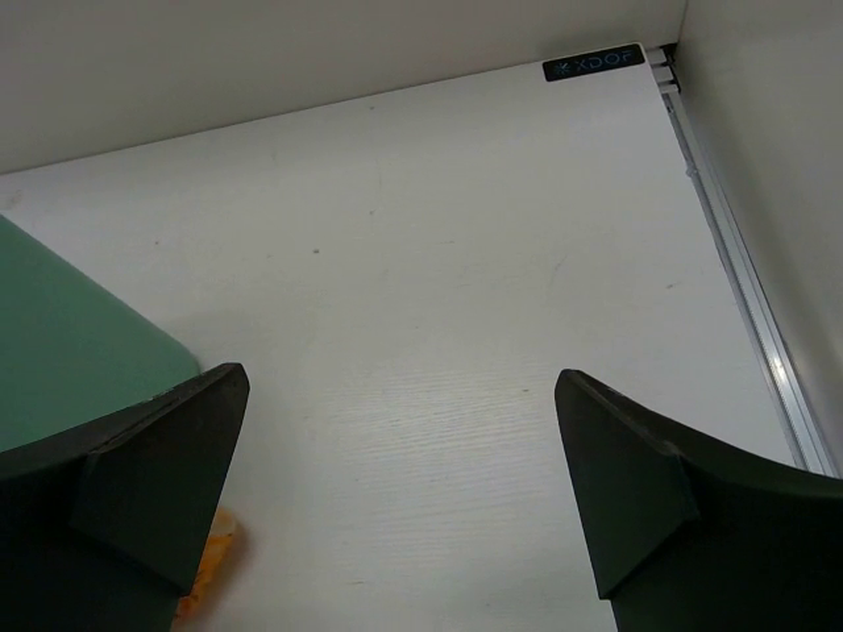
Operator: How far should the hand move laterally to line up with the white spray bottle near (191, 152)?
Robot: white spray bottle not found
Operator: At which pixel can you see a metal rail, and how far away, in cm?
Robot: (751, 303), 46.3 centimeters
